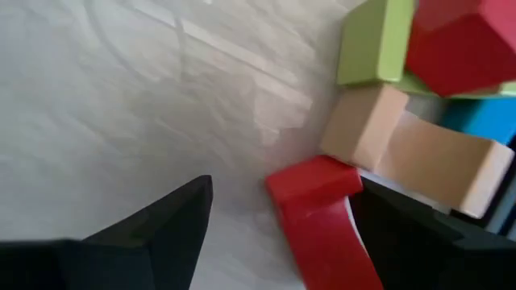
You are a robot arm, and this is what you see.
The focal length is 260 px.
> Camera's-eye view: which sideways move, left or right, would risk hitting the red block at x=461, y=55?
right
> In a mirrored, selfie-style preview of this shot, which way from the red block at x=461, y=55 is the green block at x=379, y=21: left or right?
right
